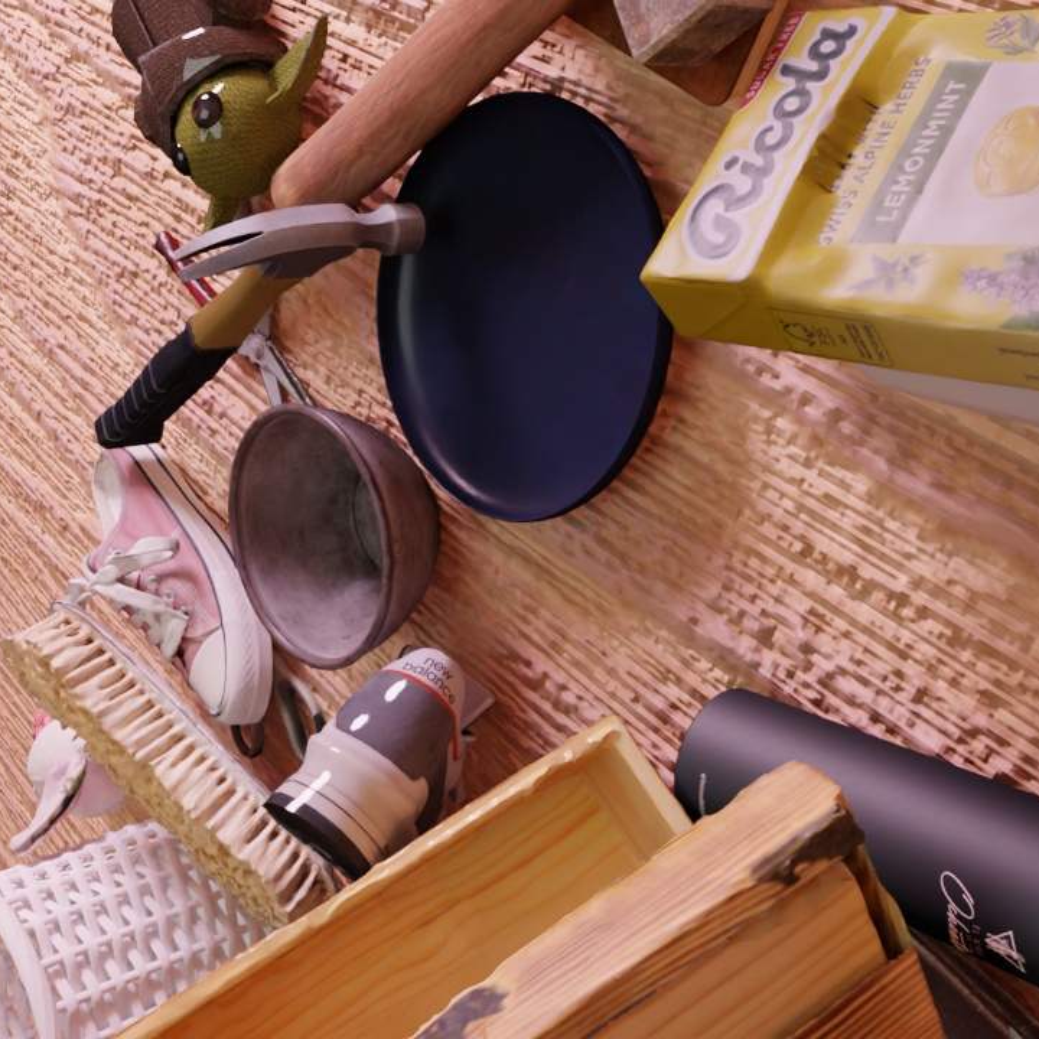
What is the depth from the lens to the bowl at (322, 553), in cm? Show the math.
Edge pixels: (330, 408), (330, 670)
Real size parallel to the image plane ≈ 14.4 cm
Size in pixels = 670 − 408 = 262 px
Focal length ≈ 1320 px
Depth = focal length × real size ÷ size in pixels = 1320 × 14.4 ÷ 262 = 72.5 cm
